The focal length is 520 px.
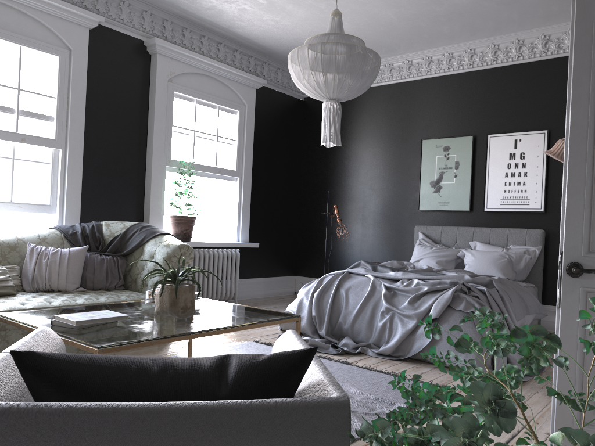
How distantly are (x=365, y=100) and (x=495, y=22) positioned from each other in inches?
93.4

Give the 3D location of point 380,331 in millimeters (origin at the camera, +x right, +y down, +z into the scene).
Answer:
(785, 929, 4850)

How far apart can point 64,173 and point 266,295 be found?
390 centimetres

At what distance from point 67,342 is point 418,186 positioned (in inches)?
245

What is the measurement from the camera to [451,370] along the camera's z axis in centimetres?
134

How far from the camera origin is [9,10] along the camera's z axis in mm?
5243

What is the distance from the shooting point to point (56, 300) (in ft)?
14.1

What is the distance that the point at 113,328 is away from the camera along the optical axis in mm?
2675

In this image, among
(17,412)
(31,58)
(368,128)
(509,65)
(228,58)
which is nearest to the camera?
(17,412)

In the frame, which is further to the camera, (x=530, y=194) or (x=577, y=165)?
(x=530, y=194)

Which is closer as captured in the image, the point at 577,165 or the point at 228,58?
the point at 577,165

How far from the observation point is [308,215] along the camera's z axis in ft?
29.8

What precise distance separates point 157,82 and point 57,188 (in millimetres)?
1898

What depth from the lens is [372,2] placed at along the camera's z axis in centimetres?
618

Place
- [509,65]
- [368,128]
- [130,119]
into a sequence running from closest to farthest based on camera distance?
[130,119] → [509,65] → [368,128]

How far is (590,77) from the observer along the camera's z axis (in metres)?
2.57

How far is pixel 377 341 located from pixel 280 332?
1.23 meters

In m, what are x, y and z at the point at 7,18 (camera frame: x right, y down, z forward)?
(-2.95, -2.18, 5.23)

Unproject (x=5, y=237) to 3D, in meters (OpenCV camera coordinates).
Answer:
(-2.75, 0.04, 4.86)

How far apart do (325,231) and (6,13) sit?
5.45 meters

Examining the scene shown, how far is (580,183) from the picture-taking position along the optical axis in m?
2.58

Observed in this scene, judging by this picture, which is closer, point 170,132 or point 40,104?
point 40,104

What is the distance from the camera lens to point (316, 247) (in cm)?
895
